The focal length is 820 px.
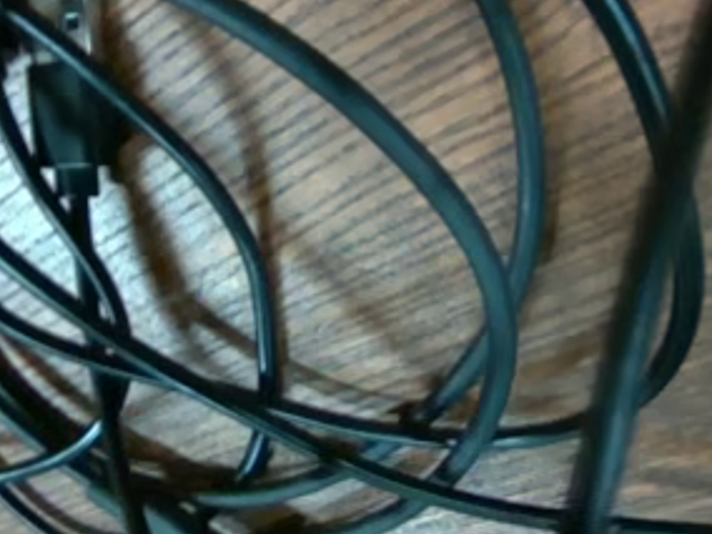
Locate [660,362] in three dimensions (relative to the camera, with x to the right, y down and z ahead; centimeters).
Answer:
(4.4, 1.4, 12.1)

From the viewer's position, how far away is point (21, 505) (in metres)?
0.170

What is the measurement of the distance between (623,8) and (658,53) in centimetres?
1.1

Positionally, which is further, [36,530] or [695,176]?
[36,530]

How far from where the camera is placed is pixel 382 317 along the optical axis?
136 millimetres

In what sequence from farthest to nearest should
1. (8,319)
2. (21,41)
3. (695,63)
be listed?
(8,319), (21,41), (695,63)

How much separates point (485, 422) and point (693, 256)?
3.8cm

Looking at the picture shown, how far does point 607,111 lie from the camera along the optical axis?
0.117 meters

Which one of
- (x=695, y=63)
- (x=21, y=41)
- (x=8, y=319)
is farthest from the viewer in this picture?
(x=8, y=319)

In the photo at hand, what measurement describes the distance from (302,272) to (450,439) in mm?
37

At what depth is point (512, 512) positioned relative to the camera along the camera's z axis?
133 mm

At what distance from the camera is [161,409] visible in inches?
6.10

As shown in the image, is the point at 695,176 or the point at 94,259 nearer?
the point at 695,176

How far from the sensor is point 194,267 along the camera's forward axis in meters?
0.144

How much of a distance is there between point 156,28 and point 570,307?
3.13 inches

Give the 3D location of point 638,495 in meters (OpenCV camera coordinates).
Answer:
(0.045, 0.037, 0.132)

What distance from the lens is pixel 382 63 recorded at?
124mm

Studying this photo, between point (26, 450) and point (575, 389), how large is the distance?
11.4cm

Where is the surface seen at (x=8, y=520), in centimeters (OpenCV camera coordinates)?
(-7.8, 5.7, 17.6)

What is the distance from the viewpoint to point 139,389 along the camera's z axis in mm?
155

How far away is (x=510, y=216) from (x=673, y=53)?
0.031m

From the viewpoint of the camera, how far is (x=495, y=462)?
138mm

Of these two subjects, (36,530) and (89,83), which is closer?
(89,83)
